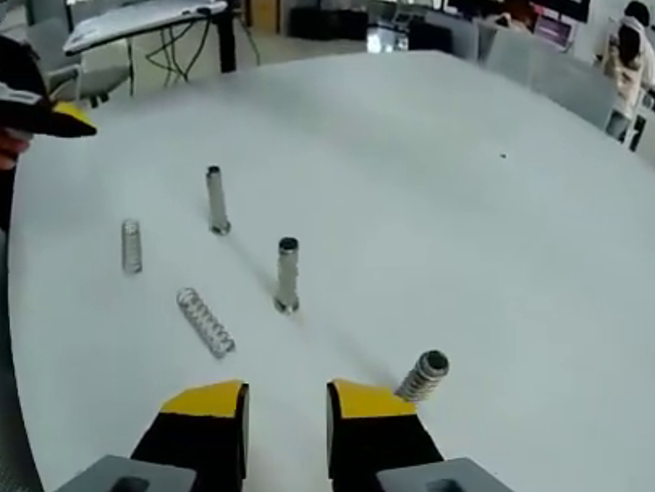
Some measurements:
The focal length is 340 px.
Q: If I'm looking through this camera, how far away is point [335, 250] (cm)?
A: Point [335, 250] lies at roughly 27 cm from the camera.
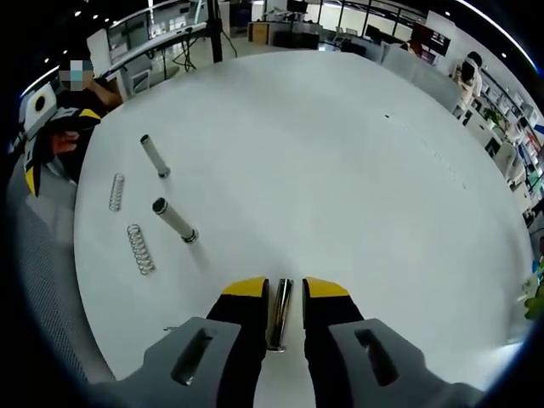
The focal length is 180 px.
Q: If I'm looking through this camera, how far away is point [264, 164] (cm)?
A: Point [264, 164] lies at roughly 19 cm from the camera.
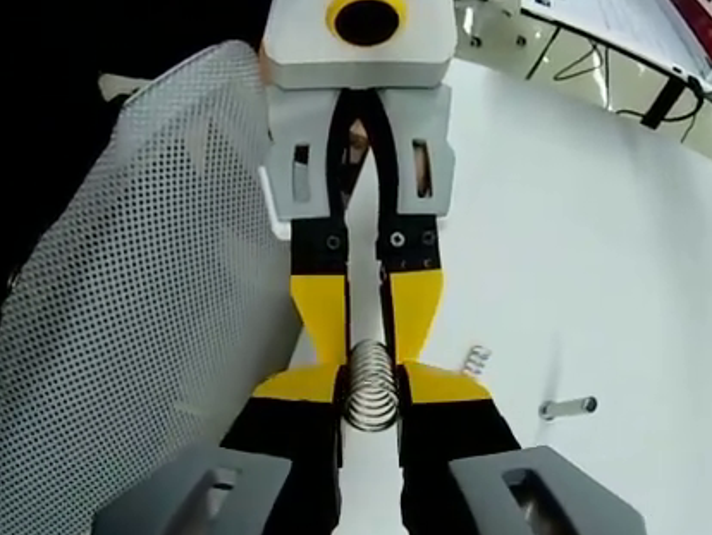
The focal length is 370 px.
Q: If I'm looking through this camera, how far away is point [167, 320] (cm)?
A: Point [167, 320] lies at roughly 20 cm from the camera.
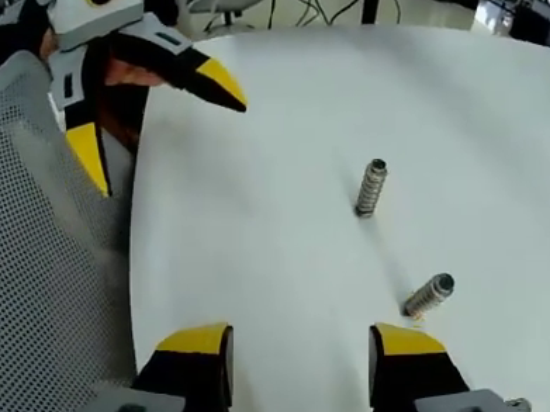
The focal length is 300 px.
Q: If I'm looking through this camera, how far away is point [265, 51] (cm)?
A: Point [265, 51] lies at roughly 43 cm from the camera.
